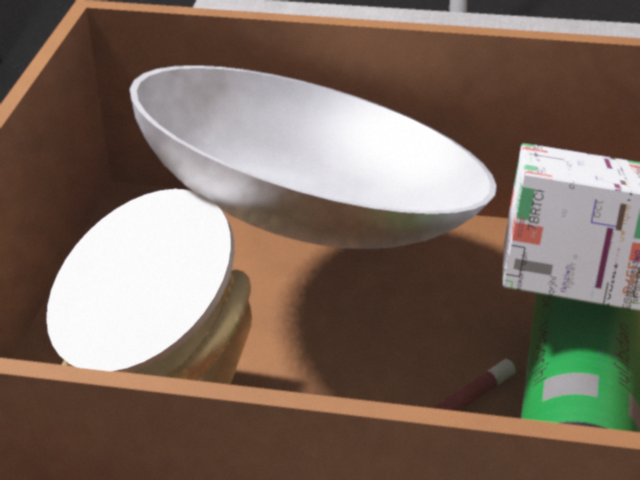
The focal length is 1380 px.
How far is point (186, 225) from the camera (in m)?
0.60
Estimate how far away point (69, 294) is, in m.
0.61
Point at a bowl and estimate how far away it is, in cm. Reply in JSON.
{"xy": [307, 157], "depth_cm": 72.3}
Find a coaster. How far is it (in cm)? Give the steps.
Position in the image: (141, 282)
Edge pixels: (65, 358), (217, 206)
Span in the image = √((217 - 65)² + (358 - 206)²) = 215 px
Physical span ≈ 9.3 cm
Distance = focal length · physical span / span in the image = 1380 · 9.3 / 215 = 59.7 cm
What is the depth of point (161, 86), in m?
0.68
